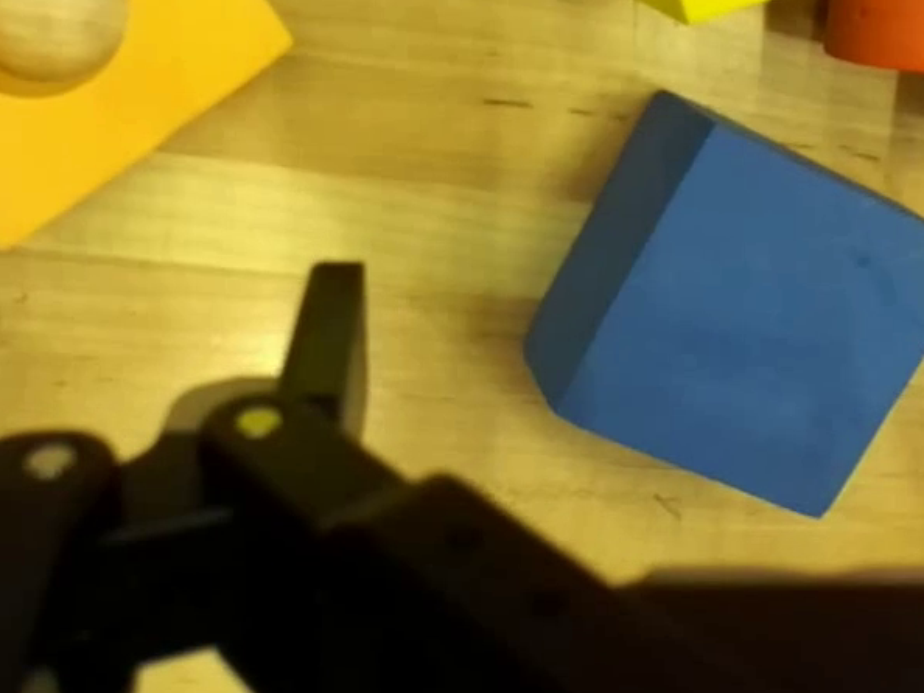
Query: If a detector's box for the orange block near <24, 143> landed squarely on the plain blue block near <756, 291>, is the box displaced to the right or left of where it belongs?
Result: right
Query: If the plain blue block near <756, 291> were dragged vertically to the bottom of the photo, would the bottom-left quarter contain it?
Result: no
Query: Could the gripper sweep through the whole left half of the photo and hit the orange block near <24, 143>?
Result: yes
